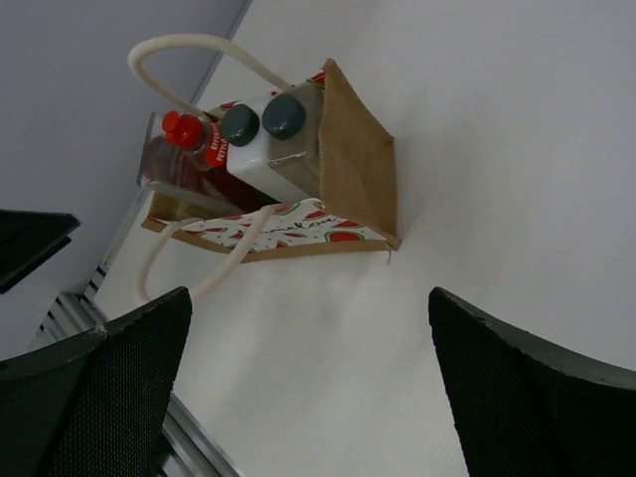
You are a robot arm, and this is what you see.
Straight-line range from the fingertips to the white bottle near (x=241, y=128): 22.2 centimeters.
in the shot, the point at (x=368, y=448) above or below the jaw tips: Below.
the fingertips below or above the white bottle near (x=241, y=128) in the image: Below.
